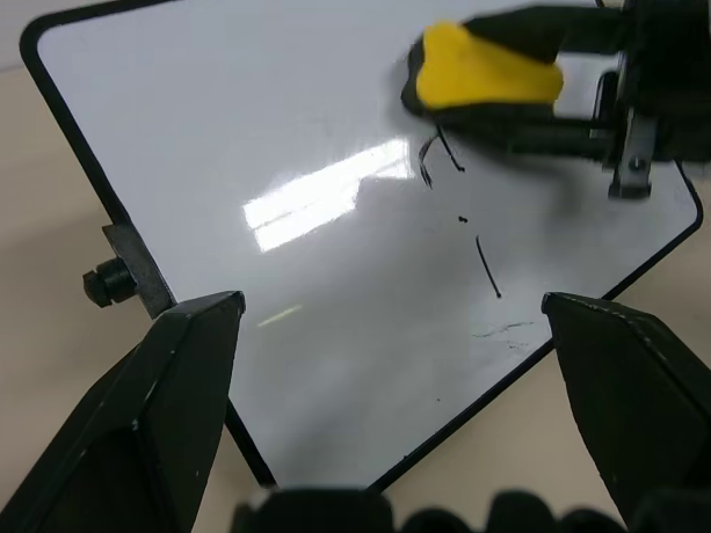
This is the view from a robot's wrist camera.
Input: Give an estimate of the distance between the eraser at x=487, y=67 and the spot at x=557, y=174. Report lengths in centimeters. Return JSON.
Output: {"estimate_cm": 5.8}
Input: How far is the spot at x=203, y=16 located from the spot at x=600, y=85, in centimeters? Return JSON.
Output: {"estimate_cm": 16.3}
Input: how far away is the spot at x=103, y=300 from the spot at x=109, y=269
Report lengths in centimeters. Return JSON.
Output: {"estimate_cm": 0.9}
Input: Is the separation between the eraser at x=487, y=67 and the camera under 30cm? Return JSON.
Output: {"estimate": true}
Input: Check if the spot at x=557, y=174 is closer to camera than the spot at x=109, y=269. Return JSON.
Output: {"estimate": false}
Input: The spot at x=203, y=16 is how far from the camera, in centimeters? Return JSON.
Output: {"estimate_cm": 15.1}
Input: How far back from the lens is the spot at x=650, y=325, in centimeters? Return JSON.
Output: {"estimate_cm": 7.6}
